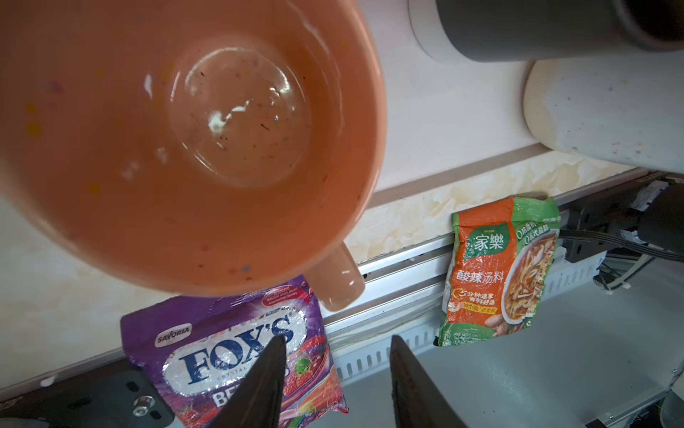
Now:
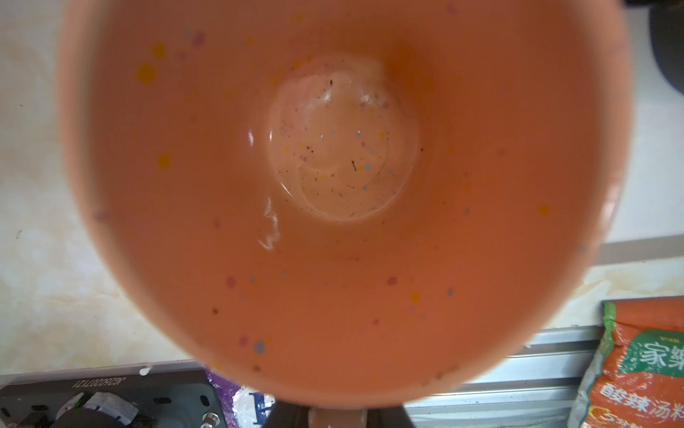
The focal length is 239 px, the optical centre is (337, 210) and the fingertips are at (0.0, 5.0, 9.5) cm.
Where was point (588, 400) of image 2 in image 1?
[450, 286]
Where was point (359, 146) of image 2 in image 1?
[258, 108]
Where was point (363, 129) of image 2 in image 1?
[251, 93]
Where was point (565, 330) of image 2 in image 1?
[433, 241]
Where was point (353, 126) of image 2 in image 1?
[242, 96]
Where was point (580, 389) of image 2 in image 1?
[446, 280]
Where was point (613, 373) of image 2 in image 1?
[461, 262]
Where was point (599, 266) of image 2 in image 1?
[441, 187]
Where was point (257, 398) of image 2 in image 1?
[188, 361]
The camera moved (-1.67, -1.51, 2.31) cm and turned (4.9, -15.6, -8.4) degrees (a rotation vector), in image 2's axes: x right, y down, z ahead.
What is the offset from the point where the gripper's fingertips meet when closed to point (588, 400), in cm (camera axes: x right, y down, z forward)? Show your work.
Match in image 1: (450, 286)
Lens distortion: small
Corrected for the turn = (450, 286) rotated by (-4.9, 15.6, 8.4) degrees = (532, 352)
Shift in x = 532 - 588 = -56 px
Pixels from centre = 532 - 337 = 195 px
Depth = (focal length * move right - pixels from centre * move ahead) / shift = (239 * (-1.67) - 195 * 2.31) / (-56) = (-399.13 - 450.45) / (-56) = -849.58 / (-56) = 15.2 cm
Right of the camera ~ 16.0 cm
Down from the camera ~ 11.3 cm
From the fingertips = (right, down, depth) - fingertips = (16.0, 11.3, 15.2) - (0.0, 5.0, 9.5) = (16.0, 6.3, 5.7) cm
Would closing now pinch that exact spot? no
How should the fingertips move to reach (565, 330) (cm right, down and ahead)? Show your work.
Match in image 1: (433, 241)
Lens distortion: small
Corrected for the turn = (433, 241) rotated by (-4.9, 15.6, 8.4) degrees = (514, 291)
Shift in x = 514 - 565 = -51 px
Pixels from centre = 514 - 337 = 177 px
Depth = (focal length * move right - pixels from centre * move ahead) / shift = (239 * (-1.67) - 177 * 2.31) / (-51) = (-399.13 - 408.87) / (-51) = -808 / (-51) = 15.8 cm
Right of the camera ~ 15.1 cm
Down from the camera ~ 7.5 cm
From the fingertips = (right, down, depth) - fingertips = (15.1, 7.5, 15.8) - (0.0, 5.0, 9.5) = (15.1, 2.5, 6.3) cm
Would closing now pinch that exact spot? no
